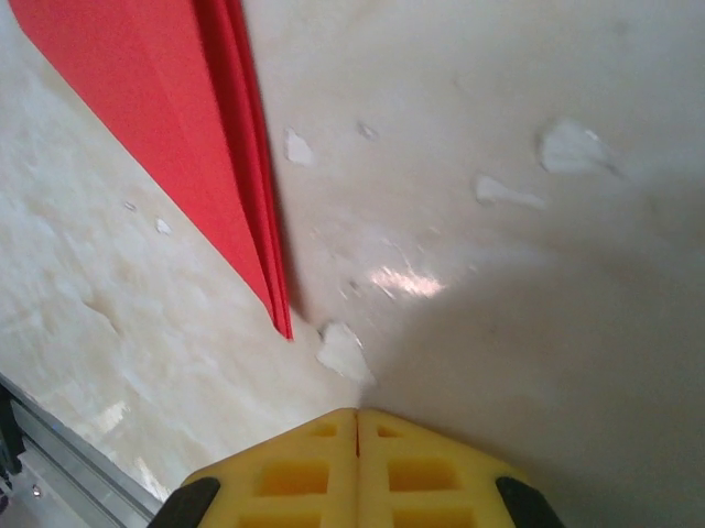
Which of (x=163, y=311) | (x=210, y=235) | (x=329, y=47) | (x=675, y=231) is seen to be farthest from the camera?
(x=163, y=311)

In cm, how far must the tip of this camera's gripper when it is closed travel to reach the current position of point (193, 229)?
6.3

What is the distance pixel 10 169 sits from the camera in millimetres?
171

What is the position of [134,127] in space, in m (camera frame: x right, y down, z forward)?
(-0.056, -0.037, 0.111)

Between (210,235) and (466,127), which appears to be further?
(210,235)

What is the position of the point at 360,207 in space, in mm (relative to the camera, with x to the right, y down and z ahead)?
(1, -11, 78)

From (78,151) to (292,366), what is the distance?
0.322 feet

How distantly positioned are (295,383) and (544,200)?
70 mm

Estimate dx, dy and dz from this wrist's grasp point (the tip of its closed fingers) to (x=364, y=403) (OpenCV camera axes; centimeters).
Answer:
(0.2, -0.6, 0.0)

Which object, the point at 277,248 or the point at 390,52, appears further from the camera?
the point at 277,248

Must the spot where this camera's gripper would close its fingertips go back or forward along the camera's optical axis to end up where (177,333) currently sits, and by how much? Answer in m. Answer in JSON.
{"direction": "forward", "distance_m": 0.036}

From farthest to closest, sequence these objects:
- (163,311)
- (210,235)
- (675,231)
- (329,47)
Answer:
(163,311), (210,235), (329,47), (675,231)

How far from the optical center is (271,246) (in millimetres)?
91

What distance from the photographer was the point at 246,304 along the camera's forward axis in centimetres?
10.6

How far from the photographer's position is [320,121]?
0.256 feet

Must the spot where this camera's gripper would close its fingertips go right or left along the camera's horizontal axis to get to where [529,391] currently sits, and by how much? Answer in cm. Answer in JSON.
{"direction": "right", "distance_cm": 2.8}

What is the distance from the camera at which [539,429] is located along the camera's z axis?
0.230 ft

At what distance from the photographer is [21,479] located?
314mm

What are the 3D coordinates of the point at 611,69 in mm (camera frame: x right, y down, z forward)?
(31, -24, 51)

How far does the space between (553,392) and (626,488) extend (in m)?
0.017

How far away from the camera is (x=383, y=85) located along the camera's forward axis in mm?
69

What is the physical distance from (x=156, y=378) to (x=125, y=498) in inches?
3.96

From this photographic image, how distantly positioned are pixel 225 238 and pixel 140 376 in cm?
8.3

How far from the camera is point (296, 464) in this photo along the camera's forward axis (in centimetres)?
7.2

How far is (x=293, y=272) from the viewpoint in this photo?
9.3cm

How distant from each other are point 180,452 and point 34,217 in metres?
0.108

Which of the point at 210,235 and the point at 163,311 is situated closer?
the point at 210,235
